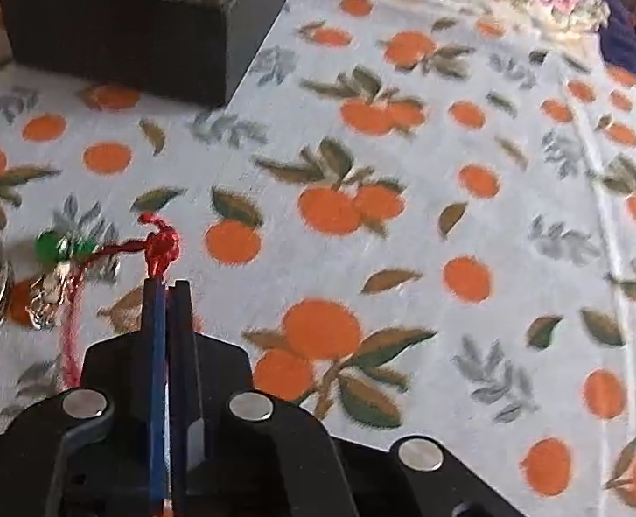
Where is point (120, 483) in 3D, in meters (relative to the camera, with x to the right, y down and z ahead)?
(-0.027, 0.034, 0.071)

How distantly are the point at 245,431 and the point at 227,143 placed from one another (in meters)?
0.176

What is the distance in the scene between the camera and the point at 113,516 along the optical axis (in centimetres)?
7.0

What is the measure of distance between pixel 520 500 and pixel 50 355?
16.6 cm

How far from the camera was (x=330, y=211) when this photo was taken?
22.1cm

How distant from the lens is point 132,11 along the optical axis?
0.210m

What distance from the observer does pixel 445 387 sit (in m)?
0.183

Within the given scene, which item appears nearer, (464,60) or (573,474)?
(573,474)

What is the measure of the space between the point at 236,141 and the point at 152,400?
17.3 cm

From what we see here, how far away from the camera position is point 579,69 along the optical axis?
0.325m

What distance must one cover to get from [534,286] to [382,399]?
0.084 metres

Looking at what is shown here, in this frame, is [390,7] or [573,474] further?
[390,7]

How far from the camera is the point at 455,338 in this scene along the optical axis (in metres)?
0.195

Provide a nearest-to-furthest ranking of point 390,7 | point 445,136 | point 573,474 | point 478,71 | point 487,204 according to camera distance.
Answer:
1. point 573,474
2. point 487,204
3. point 445,136
4. point 478,71
5. point 390,7

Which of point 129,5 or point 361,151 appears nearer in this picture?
point 129,5

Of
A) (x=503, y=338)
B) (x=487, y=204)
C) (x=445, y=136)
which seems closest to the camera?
(x=503, y=338)

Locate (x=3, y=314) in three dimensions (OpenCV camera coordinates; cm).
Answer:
(-10.8, 2.3, 16.6)

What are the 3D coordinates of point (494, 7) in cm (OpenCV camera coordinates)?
(40.8, -50.2, 102.6)

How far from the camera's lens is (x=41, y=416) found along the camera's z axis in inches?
2.84

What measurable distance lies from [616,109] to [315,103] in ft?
0.682

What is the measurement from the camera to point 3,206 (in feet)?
0.635

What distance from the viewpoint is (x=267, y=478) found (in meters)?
0.077

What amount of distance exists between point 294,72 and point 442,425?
193mm
